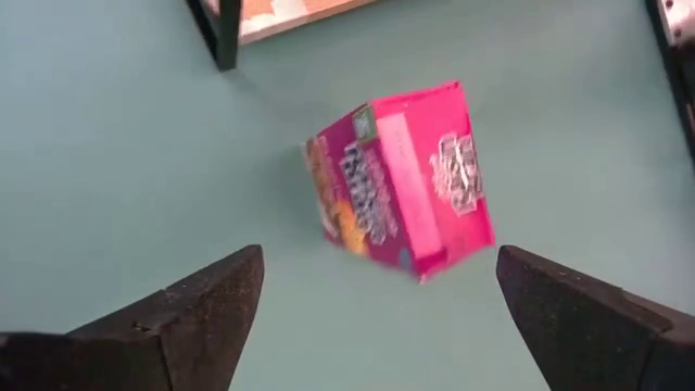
**Determine the axial distance between the fingertips and the box at column 402, row 179. Report lengths in millimetres. No need to be exact. Use a full sentence.**
The gripper's remaining advance to be level with the box at column 402, row 179 is 28 mm.

**side-to-side offset of the box at column 402, row 179 from fingertips
Report lengths in millimetres. No need to be exact. Use a full sentence.**
With respect to the gripper tips, the lateral displacement of the box at column 402, row 179 is 9 mm right.

**Is it an upward or downward move in the gripper's image to point at the box at column 402, row 179? Use a full sentence.**
In the camera picture, the vertical way to aim at the box at column 402, row 179 is up.

